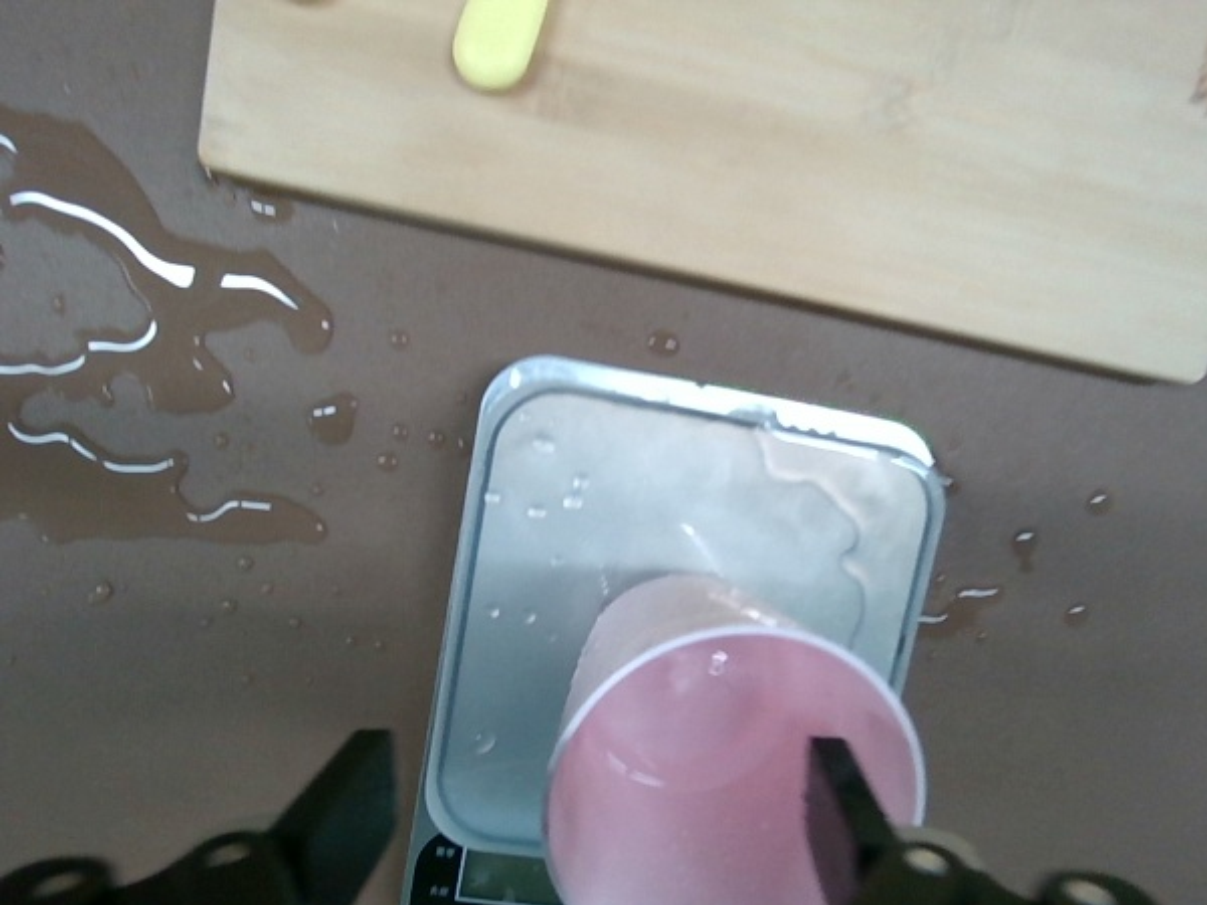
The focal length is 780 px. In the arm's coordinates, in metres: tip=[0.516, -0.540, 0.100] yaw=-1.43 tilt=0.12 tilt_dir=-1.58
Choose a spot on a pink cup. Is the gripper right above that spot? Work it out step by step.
Pink cup: pixel (735, 797)
Going straight down, the gripper lands at: (585, 637)
Gap right in the image ≈ 0.038 m
Gap up in the image ≈ -0.027 m
Image right, in the arm's axes = (cos(yaw), sin(yaw)) = (cos(-1.43), sin(-1.43)) = (0.140, -0.990)
Image up, in the arm's axes = (-sin(yaw), cos(yaw)) = (0.990, 0.140)
Move = gap right * image right + gap up * image up = 0.038 * (0.140, -0.990) + (-0.027) * (0.990, 0.140) = (-0.021, -0.041) m
New position = tip + move = (0.516, -0.540) + (-0.021, -0.041) = (0.495, -0.581) m
Distance to move = sqrt((-0.021)^2 + (-0.041)^2) = 0.046 m
Lined up (within 0.02 m)? 0.046 >= 0.02, so no
